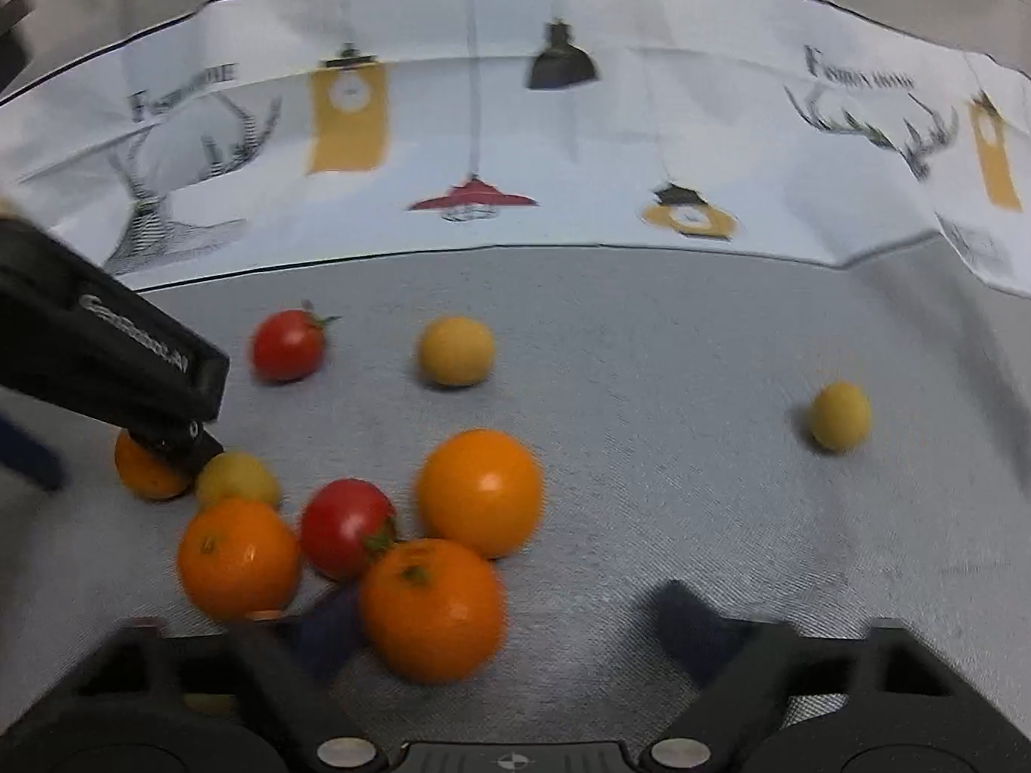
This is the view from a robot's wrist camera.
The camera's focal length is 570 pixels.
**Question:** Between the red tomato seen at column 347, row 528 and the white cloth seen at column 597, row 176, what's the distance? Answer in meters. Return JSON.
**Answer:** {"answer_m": 0.309}

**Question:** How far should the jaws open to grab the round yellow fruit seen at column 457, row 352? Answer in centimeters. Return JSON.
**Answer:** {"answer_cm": 3.0}

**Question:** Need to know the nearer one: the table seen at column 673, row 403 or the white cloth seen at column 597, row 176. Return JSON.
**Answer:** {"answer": "table"}

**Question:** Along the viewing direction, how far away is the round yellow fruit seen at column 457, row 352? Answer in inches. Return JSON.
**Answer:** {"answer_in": 8.2}

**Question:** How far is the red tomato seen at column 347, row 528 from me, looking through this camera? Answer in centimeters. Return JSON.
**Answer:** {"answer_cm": 15.3}

